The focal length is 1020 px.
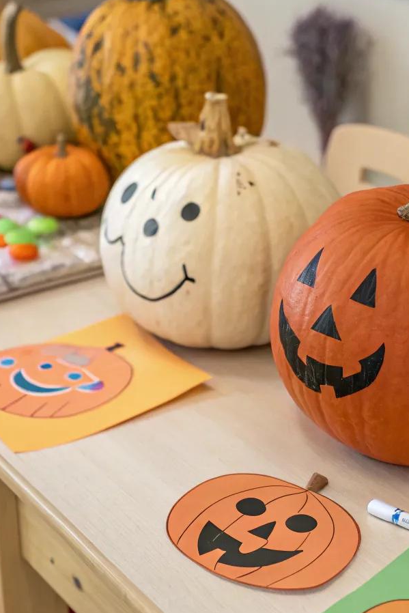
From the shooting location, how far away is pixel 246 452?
908 millimetres

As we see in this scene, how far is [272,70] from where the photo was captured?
357 centimetres

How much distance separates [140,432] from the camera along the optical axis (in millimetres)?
950

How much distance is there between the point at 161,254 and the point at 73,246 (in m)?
0.33

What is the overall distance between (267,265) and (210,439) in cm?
20

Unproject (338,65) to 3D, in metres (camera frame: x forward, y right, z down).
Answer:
(3.16, 0.41, -0.74)

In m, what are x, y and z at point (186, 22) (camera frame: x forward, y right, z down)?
(1.35, -0.02, -0.37)

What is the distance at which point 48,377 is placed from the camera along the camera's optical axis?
1.04m

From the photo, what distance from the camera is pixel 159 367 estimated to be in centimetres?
106

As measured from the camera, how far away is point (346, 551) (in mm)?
770

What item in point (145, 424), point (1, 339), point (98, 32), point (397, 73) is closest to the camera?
point (145, 424)

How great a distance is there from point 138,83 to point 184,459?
0.62 metres

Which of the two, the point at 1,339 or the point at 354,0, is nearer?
the point at 1,339

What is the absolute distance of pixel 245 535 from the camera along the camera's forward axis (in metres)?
0.79

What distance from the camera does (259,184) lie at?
1.05 meters

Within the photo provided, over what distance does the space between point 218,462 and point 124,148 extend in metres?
0.62

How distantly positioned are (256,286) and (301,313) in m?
0.17

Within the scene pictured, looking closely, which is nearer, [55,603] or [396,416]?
[396,416]

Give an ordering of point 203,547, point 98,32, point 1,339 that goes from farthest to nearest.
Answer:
point 98,32, point 1,339, point 203,547

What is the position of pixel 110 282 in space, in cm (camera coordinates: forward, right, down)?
(112, -10, -3)

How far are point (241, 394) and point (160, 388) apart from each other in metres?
0.08

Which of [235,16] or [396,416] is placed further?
[235,16]

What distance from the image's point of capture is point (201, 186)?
3.42 feet
